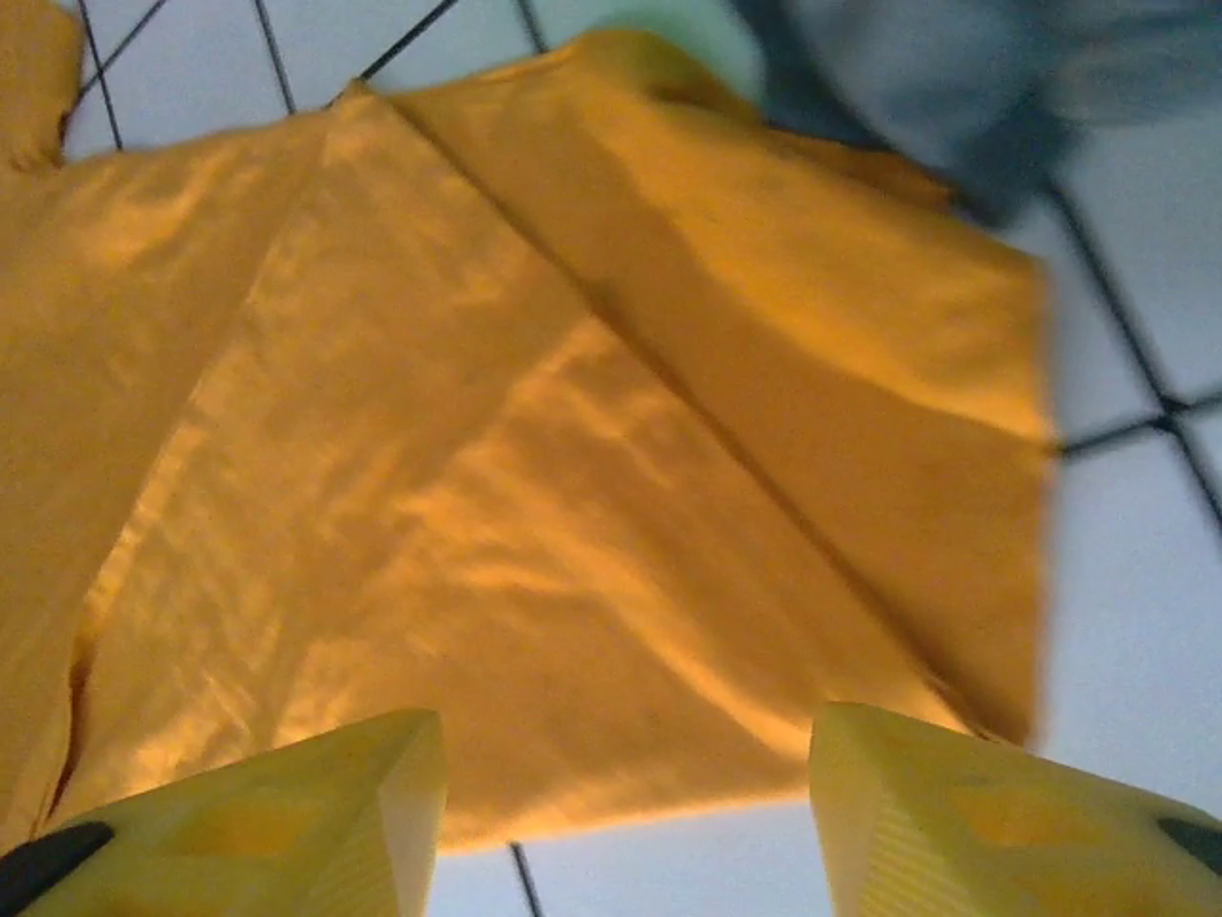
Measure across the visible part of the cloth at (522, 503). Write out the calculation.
Real size ≈ 23.0 cm
Edge pixels: (519, 838), (526, 64)
Apparent size = √((526 - 519)² + (838 - 64)²) = 774 px
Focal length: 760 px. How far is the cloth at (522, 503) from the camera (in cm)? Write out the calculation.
Distance from the camera = focal length · real size / apparent size = 760 · 23.0 / 774 = 22.6 cm
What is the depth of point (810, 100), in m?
0.180
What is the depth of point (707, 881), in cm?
19.9
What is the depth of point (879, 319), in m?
0.170
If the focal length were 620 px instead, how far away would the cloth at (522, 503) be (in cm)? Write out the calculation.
Distance from the camera = focal length · real size / apparent size = 620 · 23.0 / 774 = 18.4 cm
